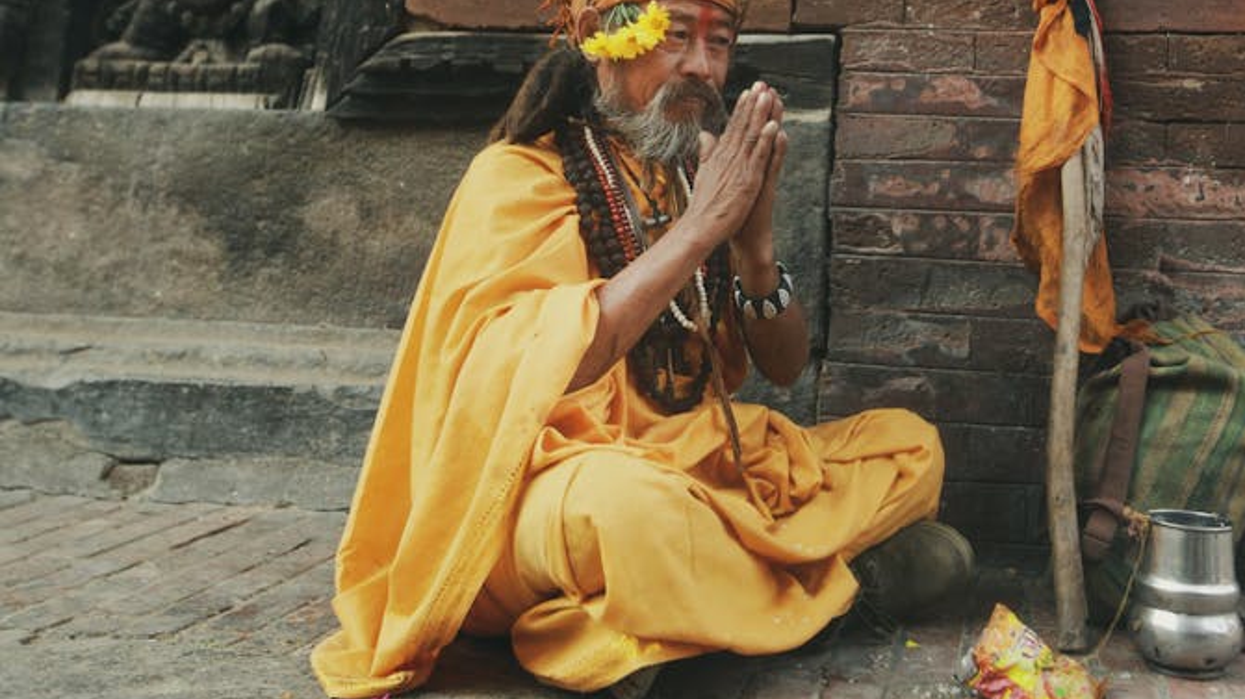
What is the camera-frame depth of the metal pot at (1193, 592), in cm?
219.5
